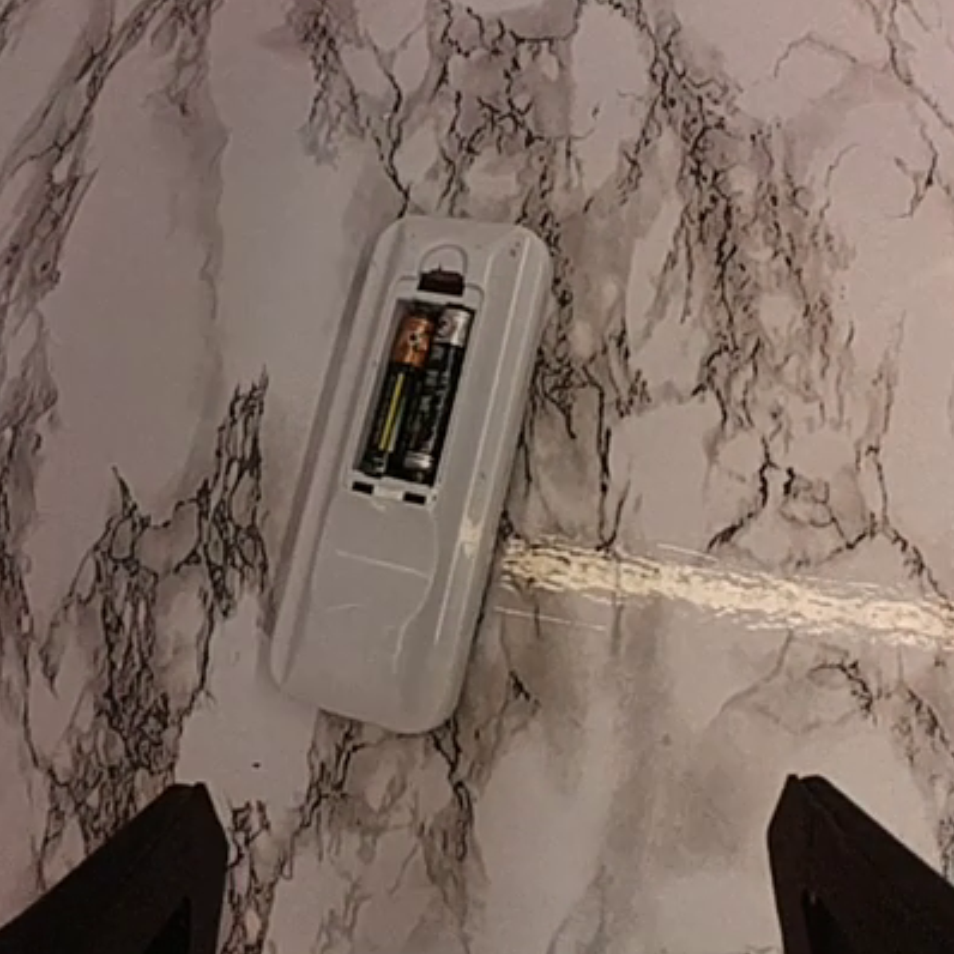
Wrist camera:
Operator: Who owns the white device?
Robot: Can't tell from the photo.
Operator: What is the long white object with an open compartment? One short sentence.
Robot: It is a remote control lying face down.
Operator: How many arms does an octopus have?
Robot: Eight arms
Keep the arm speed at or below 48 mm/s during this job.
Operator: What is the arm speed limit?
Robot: 48 mm/s
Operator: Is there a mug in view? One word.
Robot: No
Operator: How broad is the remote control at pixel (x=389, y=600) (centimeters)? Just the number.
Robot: 5.1
